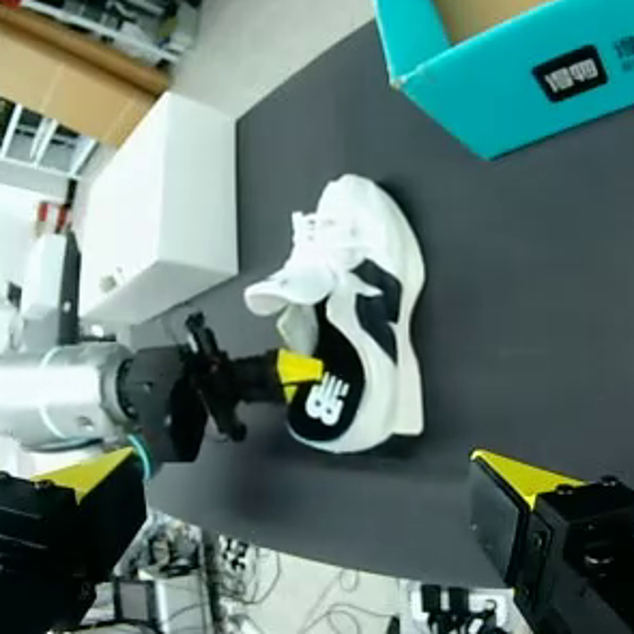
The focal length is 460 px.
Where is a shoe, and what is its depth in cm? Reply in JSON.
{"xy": [340, 297], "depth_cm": 40.8}
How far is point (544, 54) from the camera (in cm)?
26.5
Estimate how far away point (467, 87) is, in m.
0.310
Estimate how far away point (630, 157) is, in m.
0.309
